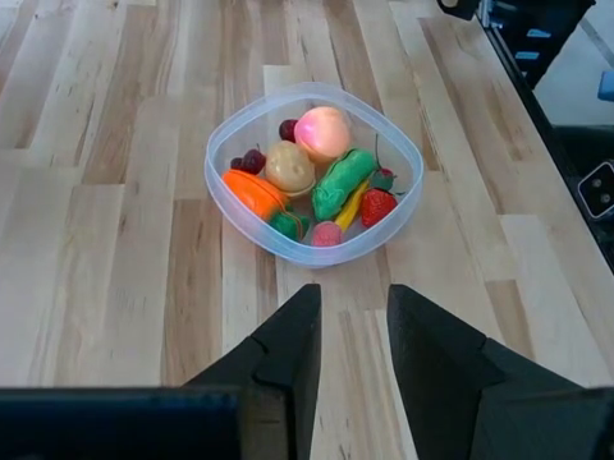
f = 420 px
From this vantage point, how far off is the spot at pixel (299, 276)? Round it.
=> The depth is 35 cm.
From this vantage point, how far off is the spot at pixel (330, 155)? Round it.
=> The depth is 38 cm.
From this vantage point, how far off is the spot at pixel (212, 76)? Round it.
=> The depth is 48 cm.
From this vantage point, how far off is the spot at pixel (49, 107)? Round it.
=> The depth is 43 cm.
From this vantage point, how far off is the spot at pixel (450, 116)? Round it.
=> The depth is 49 cm.
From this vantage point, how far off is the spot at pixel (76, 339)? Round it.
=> The depth is 31 cm.
